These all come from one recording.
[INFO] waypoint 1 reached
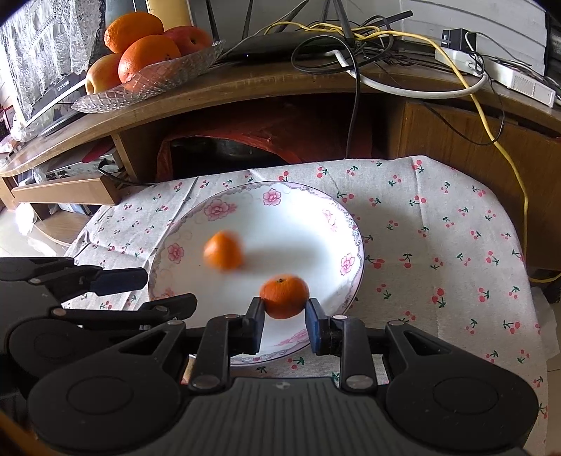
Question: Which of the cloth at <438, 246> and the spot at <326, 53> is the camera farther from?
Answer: spot at <326, 53>

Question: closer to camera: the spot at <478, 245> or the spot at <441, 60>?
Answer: spot at <478, 245>

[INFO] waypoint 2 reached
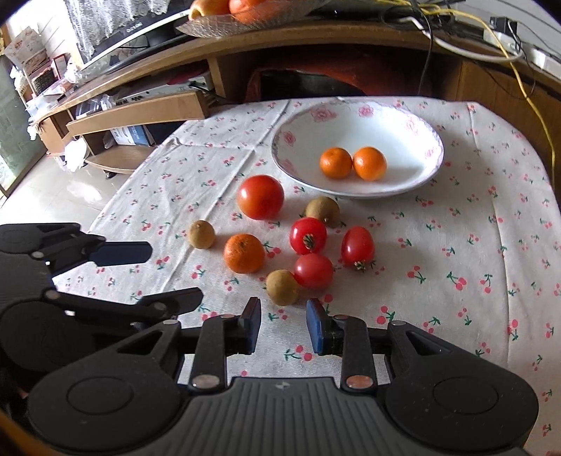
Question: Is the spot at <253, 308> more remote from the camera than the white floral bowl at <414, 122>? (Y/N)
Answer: N

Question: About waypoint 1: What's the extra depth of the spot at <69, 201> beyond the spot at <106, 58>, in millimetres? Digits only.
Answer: 169

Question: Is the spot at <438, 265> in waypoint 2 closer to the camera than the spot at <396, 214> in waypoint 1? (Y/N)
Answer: Y

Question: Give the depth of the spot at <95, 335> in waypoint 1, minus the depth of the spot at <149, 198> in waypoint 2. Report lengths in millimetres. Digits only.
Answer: -218

